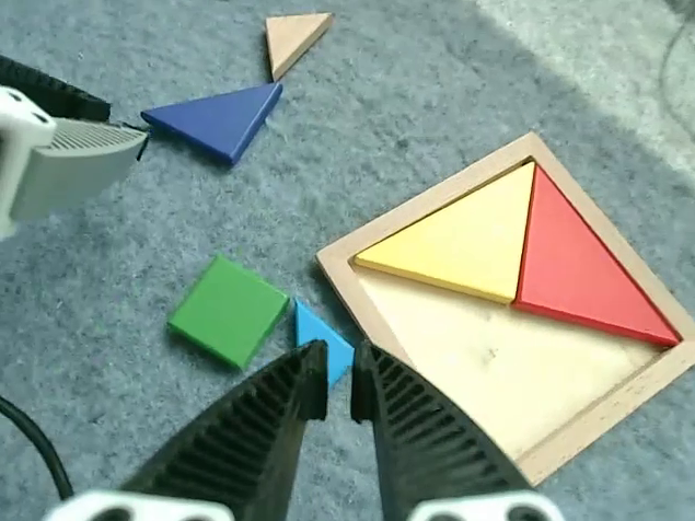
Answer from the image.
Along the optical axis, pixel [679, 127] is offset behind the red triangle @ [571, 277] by 40 millimetres.
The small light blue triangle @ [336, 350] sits 197 millimetres from the camera.
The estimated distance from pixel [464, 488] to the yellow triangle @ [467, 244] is 144 millimetres.
